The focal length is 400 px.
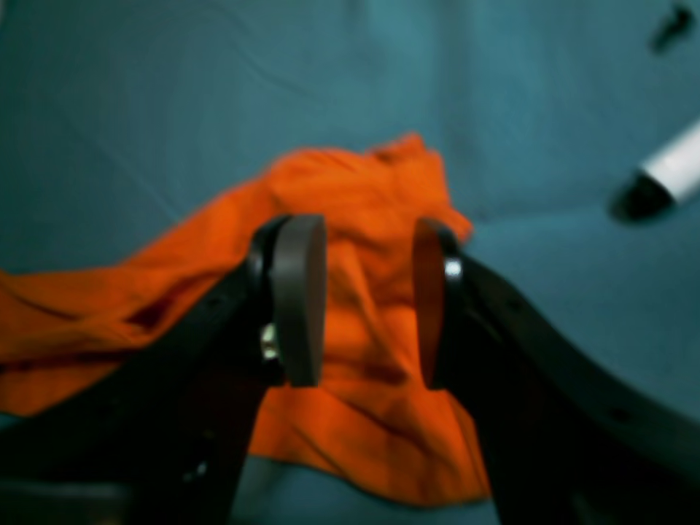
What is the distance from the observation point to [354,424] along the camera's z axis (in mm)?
203

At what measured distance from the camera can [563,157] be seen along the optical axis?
0.172 m

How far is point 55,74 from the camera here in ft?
1.399

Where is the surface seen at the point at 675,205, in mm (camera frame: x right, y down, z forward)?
(126, -22, 149)

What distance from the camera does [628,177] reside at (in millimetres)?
158

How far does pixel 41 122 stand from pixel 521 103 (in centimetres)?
47.7

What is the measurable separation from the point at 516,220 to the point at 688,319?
7.4 cm

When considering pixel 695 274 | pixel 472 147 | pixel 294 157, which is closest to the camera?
pixel 695 274

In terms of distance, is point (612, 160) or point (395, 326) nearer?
point (612, 160)

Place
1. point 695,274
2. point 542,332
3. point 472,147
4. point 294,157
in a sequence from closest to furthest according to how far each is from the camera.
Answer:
point 542,332, point 695,274, point 472,147, point 294,157

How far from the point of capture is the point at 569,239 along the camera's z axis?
0.546ft

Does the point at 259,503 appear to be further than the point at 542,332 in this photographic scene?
Yes

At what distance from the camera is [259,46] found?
0.279 m

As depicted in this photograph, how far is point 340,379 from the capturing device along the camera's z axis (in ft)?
0.681

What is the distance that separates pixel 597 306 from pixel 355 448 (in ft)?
0.428

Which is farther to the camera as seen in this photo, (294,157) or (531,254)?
(294,157)

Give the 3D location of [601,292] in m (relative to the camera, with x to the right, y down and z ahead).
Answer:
(0.103, 0.012, 0.159)

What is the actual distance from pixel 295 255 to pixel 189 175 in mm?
244

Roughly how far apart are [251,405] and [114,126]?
36.0 centimetres

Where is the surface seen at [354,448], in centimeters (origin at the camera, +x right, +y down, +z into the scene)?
(0.2, 9.3, 20.1)

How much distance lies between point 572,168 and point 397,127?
9.0cm

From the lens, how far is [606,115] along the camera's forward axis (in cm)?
16.5

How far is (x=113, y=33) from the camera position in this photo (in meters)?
0.378
